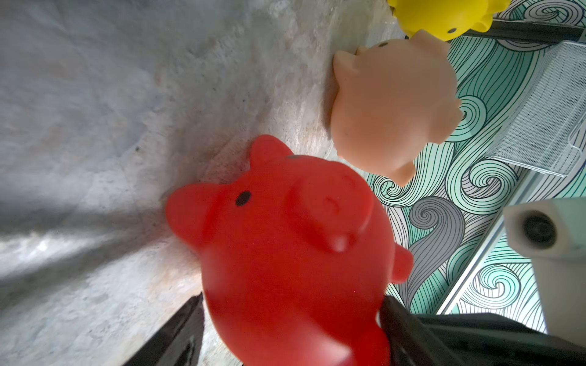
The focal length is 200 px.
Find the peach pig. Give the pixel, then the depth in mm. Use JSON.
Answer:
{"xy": [390, 104], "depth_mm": 167}

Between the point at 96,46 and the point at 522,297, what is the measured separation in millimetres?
1042

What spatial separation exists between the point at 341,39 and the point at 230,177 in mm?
150

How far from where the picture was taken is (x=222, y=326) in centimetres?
8.3

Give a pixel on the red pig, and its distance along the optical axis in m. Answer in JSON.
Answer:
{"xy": [285, 247], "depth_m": 0.077}

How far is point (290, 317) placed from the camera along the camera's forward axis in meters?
0.073

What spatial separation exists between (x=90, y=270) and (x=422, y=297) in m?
0.994

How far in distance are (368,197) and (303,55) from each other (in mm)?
110

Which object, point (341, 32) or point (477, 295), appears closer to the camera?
point (341, 32)

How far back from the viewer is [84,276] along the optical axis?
79 millimetres

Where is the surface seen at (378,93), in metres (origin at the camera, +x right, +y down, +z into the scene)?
(0.074, -0.072, 0.169)

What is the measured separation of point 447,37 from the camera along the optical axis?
236 millimetres

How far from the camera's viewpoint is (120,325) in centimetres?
10.2

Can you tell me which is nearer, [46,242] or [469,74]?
[46,242]

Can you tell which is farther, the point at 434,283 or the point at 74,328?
the point at 434,283

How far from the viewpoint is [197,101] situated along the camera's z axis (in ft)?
0.302

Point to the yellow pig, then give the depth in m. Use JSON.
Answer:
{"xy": [444, 15], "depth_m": 0.214}

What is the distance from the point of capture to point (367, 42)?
0.233m

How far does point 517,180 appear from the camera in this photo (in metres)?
0.620

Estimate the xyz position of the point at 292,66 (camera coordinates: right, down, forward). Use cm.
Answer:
(0.3, -7.6, 13.7)
